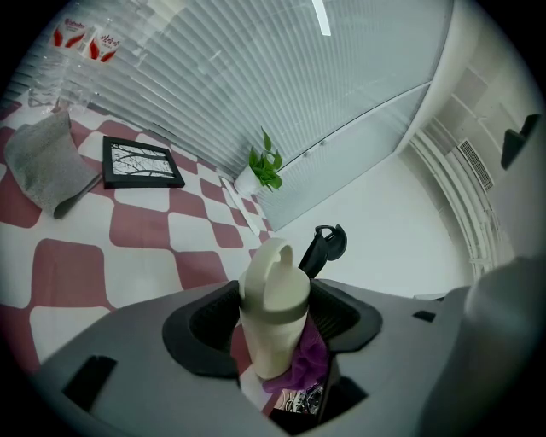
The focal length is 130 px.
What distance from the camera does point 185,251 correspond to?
17.4cm

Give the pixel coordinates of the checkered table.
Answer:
[144, 247]

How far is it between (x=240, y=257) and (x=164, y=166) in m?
0.255

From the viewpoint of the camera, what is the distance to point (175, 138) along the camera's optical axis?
11.08 inches

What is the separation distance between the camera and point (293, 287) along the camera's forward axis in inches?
3.85

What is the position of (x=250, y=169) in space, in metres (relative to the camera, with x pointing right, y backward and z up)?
(-0.083, -0.426, 0.163)

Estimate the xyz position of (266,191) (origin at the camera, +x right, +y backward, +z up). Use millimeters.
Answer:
(-49, -777, 153)

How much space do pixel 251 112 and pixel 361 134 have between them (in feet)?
2.517

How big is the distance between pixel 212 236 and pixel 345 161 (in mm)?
1101

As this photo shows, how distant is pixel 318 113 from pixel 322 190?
880mm

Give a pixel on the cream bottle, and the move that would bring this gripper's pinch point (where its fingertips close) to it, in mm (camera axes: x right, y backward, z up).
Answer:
(273, 307), offset (-9, 24, -16)

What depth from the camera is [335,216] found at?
1528 mm

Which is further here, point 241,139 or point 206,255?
point 241,139

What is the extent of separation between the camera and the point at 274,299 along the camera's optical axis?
9.0 centimetres

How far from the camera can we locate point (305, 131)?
0.505 m

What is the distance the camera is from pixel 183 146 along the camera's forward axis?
1.031 feet

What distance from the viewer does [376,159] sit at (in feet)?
4.032

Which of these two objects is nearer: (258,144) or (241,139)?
(241,139)

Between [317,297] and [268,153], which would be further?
[268,153]
